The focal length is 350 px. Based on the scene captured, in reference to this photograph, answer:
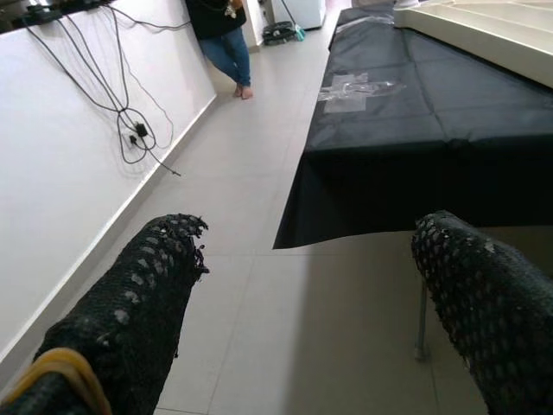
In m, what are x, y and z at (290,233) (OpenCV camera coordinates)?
(0.015, 0.035, 0.438)

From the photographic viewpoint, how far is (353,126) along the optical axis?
43.6 cm

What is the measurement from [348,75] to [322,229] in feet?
0.973

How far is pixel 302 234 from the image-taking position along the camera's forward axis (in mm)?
434

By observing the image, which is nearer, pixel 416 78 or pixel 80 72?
pixel 416 78

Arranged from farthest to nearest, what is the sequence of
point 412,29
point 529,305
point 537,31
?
point 412,29
point 537,31
point 529,305

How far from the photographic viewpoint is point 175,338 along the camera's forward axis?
8.4cm

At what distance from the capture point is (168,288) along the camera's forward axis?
0.077m

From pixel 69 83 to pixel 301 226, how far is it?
140.3 centimetres

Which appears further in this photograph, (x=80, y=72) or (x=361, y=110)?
(x=80, y=72)

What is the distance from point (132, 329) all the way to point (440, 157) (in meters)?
0.357

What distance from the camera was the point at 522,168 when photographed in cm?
34.1

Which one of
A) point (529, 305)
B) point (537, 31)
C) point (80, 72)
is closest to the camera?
point (529, 305)

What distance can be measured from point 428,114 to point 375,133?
0.071 meters

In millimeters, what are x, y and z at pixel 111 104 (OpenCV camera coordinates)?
(-771, -468, 1619)

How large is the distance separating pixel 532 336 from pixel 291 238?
381mm

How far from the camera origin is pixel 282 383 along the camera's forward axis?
958mm

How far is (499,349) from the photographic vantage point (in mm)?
67

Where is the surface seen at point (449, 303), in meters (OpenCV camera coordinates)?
(0.040, 0.023, 0.083)

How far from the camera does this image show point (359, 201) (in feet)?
1.320

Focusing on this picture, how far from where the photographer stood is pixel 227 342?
1.093 metres

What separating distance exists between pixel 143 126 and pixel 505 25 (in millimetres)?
1663

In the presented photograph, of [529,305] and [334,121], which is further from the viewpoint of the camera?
[334,121]
